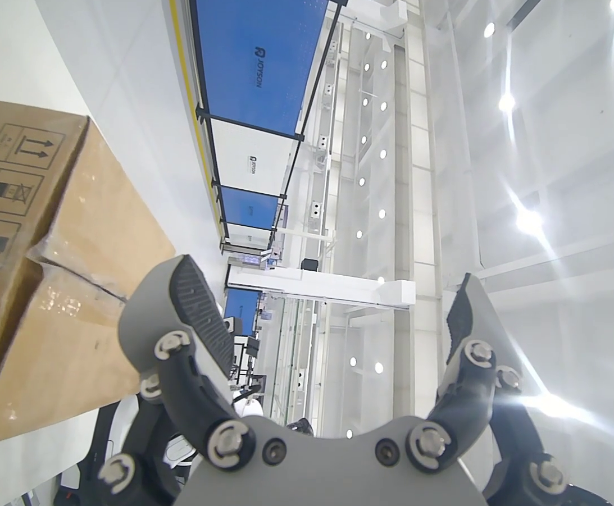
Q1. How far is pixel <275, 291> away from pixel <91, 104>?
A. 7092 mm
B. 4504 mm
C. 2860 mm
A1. A

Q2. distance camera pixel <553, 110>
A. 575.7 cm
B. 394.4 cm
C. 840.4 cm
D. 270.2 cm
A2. A

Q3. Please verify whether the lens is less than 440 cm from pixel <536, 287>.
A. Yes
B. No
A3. B

